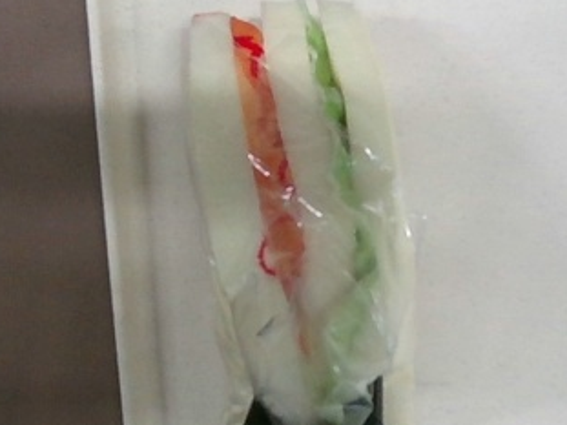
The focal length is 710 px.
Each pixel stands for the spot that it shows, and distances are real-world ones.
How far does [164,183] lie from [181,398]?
8.0 cm

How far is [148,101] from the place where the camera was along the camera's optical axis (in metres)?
0.234

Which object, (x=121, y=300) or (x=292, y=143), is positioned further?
(x=121, y=300)

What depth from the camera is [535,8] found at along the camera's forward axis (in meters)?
0.219

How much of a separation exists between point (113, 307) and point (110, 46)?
0.302 feet

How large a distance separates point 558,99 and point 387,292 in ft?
0.405

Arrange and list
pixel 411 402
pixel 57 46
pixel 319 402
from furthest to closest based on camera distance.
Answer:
pixel 411 402 > pixel 57 46 > pixel 319 402

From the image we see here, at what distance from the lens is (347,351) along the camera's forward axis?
138 millimetres

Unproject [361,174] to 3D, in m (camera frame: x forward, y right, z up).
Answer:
(0.147, 0.017, 0.008)

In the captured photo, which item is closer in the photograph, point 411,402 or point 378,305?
point 378,305

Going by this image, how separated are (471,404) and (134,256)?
0.133 metres

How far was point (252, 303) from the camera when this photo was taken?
0.471ft

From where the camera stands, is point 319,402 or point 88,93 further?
point 88,93

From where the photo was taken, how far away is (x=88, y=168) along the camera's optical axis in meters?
0.250

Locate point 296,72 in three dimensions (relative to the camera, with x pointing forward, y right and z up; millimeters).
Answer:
(156, 3, 31)

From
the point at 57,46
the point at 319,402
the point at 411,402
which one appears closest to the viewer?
the point at 319,402

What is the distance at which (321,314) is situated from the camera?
0.139 metres

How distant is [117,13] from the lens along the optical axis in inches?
8.90

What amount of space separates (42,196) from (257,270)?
0.438 feet

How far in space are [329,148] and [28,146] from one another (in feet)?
0.450

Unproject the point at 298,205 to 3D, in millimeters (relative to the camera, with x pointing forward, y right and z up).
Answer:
(146, 3, 2)

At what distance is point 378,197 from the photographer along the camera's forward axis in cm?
14.7

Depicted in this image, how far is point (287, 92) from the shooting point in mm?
154
